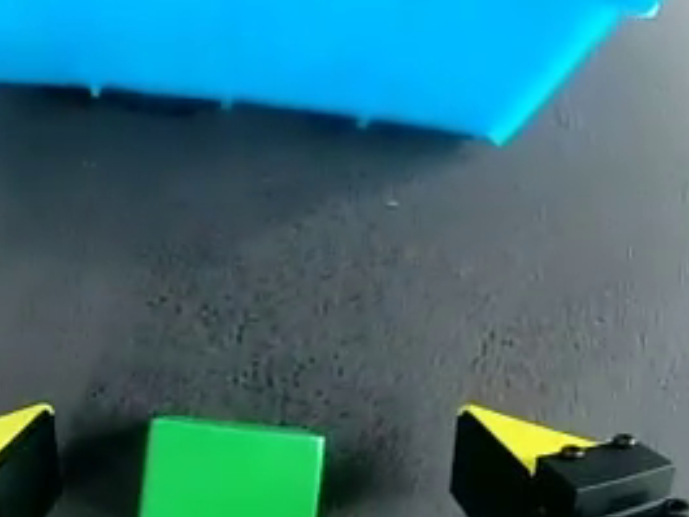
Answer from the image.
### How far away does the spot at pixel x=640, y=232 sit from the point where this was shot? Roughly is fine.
144 mm.

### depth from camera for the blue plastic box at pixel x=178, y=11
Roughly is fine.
It's 96 mm away.

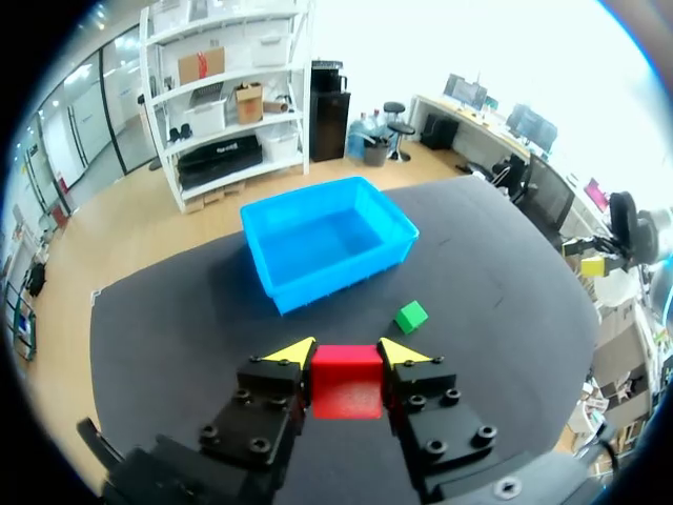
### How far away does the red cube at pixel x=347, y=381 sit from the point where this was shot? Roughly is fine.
93 mm.

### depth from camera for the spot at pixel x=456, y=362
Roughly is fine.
It's 261 mm away.

